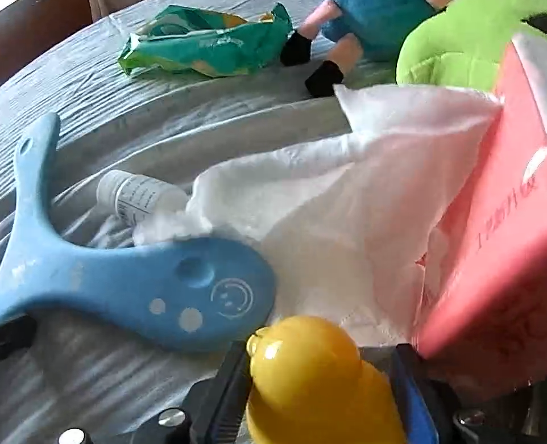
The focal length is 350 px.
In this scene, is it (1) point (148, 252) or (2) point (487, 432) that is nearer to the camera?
(2) point (487, 432)

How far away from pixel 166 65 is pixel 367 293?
240mm

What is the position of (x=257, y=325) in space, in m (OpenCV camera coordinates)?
(-0.007, 0.041, 0.137)

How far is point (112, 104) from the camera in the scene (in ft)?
0.864

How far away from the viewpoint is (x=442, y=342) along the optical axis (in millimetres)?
83

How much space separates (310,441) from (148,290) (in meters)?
0.090

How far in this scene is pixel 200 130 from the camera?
0.714 feet

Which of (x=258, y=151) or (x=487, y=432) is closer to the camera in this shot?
(x=487, y=432)

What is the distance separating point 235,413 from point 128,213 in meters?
0.122

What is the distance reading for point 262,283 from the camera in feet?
0.462

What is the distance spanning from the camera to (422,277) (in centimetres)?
11.1

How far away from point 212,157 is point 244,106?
55 mm

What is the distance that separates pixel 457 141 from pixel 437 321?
0.162ft

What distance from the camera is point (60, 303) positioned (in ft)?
0.463

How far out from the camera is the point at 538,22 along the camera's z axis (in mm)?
104

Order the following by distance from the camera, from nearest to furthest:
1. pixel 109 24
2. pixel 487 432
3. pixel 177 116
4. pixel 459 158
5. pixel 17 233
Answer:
pixel 487 432
pixel 459 158
pixel 17 233
pixel 177 116
pixel 109 24

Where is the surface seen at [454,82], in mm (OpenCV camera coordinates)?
(88, -74, 151)

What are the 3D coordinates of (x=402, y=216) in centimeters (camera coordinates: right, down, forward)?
(3.9, -0.2, 10.2)

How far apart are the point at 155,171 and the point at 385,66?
0.190 meters

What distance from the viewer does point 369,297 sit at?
12.2cm

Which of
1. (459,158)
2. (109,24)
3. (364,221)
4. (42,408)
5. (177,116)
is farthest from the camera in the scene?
(109,24)

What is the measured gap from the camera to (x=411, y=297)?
0.115 metres

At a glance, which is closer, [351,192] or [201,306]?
[351,192]
